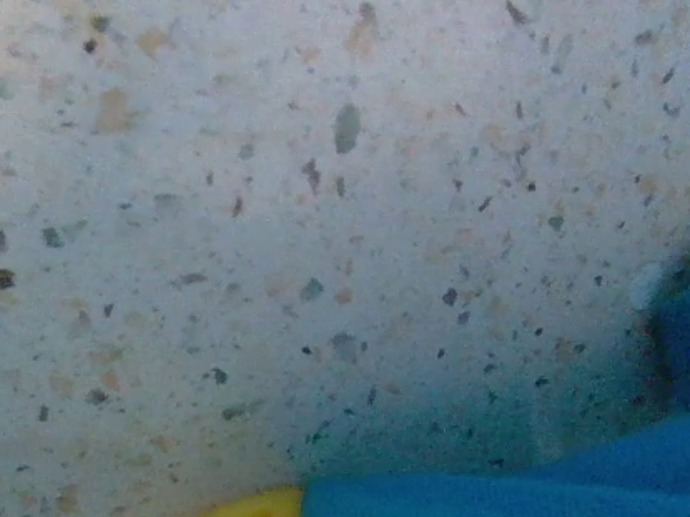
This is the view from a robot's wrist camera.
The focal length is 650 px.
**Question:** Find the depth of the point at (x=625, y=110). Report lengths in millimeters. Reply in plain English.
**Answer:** 95 millimetres, roughly.

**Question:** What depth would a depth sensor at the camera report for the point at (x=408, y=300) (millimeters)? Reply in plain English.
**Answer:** It's roughly 88 millimetres from the lens.

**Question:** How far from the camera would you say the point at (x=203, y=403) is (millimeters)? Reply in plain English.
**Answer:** It's about 78 millimetres away.

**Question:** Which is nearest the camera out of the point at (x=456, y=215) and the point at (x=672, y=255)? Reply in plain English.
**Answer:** The nearer one is the point at (x=456, y=215).

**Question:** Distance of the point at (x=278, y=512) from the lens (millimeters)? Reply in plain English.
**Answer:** Roughly 79 millimetres.

